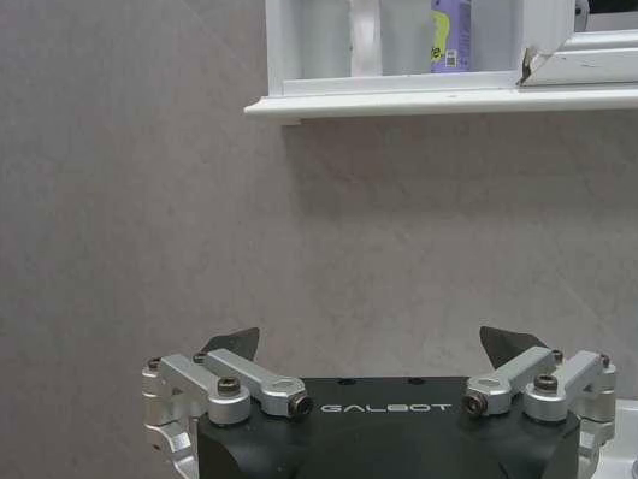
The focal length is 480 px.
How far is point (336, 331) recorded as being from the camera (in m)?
0.661

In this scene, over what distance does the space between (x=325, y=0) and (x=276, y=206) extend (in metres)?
0.275

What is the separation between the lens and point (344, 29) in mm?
595

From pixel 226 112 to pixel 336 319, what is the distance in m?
0.321

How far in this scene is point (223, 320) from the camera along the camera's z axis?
2.293ft

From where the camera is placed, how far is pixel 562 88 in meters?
0.448

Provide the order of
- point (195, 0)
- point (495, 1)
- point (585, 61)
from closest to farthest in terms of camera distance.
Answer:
point (585, 61) → point (495, 1) → point (195, 0)

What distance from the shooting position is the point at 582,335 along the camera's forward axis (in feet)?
1.915

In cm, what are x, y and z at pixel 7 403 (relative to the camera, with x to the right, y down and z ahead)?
(-51.3, 27.1, 80.9)

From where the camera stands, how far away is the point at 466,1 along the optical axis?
19.29 inches

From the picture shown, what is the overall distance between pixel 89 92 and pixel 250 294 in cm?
37.1

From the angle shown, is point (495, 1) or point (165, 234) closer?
point (495, 1)

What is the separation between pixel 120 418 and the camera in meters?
0.767

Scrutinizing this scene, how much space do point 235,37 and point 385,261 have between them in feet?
1.177

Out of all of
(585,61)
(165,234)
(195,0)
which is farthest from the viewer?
(165,234)

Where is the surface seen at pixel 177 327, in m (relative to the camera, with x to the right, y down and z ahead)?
(-0.210, 0.132, 0.718)

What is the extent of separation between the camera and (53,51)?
0.689 m

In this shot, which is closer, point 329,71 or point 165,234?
point 329,71

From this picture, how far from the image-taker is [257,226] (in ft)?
2.173

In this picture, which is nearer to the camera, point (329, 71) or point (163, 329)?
point (329, 71)

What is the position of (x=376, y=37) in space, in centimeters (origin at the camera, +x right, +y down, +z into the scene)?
(6.5, -22.7, 52.1)

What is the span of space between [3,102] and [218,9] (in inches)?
14.41

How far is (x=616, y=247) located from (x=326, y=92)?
15.70 inches
